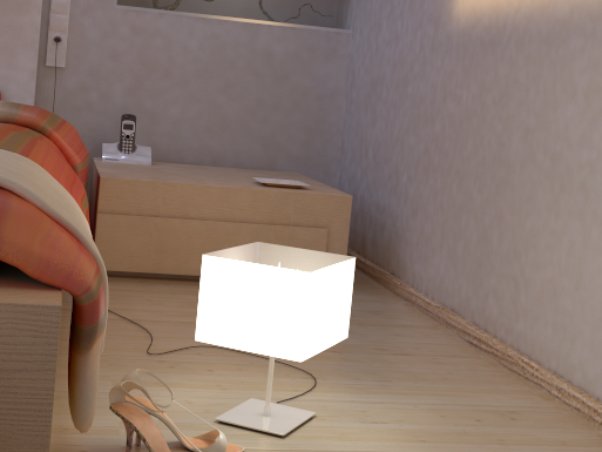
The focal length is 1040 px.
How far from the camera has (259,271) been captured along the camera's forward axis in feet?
6.41

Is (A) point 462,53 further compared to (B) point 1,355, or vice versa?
(A) point 462,53

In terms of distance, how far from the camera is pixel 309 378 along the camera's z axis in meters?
2.45

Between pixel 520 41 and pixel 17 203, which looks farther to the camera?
pixel 520 41

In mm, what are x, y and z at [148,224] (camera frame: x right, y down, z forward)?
(-503, -4, 3420)

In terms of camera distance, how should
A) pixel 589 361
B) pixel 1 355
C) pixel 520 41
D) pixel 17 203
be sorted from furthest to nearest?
pixel 520 41 → pixel 589 361 → pixel 17 203 → pixel 1 355

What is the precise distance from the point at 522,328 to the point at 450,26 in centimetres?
110

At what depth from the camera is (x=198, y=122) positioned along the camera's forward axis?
4.36 m

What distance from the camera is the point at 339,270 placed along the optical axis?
6.79 ft

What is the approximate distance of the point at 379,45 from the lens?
406 centimetres

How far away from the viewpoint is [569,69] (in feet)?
8.34

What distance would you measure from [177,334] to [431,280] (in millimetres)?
974

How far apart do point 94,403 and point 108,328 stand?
130 cm

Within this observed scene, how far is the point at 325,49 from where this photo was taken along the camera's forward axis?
14.6 ft

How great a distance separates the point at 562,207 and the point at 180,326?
1052 mm

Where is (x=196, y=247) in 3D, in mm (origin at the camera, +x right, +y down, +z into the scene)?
(-348, 69, 3466)

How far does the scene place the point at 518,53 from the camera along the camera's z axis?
9.29ft

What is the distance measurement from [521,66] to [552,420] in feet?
3.23

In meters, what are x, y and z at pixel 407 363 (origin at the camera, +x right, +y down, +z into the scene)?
(0.27, 0.35, 2.69)

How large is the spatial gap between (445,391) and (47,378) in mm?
1317

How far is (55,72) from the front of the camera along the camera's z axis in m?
4.14

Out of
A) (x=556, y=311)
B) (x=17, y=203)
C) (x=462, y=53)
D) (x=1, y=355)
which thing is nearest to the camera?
(x=1, y=355)

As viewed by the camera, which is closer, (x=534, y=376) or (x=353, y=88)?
(x=534, y=376)
